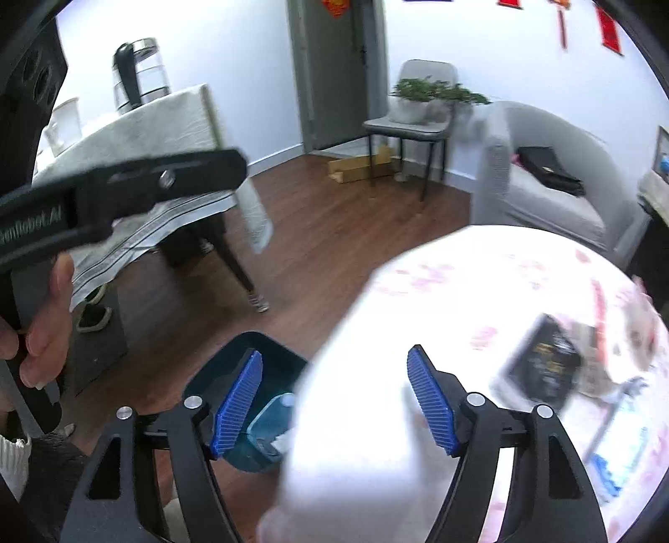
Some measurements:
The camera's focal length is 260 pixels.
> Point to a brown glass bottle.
not in view
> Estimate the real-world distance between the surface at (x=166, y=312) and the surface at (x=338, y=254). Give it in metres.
0.765 metres
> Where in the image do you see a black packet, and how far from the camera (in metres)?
(x=544, y=368), 0.115 metres
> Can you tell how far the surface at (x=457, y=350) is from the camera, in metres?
0.155 metres
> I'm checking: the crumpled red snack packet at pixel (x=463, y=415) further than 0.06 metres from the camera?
no crumpled red snack packet in view
